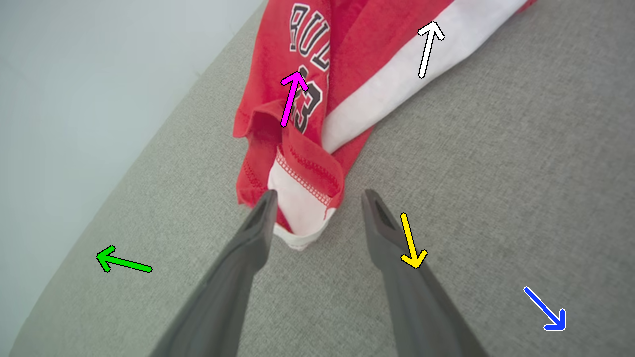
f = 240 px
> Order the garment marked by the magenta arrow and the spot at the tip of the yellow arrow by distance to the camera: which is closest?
the spot at the tip of the yellow arrow
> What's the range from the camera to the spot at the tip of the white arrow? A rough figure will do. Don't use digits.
thirteen centimetres
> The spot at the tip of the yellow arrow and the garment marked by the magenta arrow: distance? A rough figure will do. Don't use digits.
eleven centimetres
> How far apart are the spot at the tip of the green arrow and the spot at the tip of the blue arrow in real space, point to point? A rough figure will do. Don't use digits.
thirty-four centimetres
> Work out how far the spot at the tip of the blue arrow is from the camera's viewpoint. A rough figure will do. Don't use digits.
nine centimetres
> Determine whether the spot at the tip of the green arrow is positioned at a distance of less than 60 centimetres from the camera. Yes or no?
yes
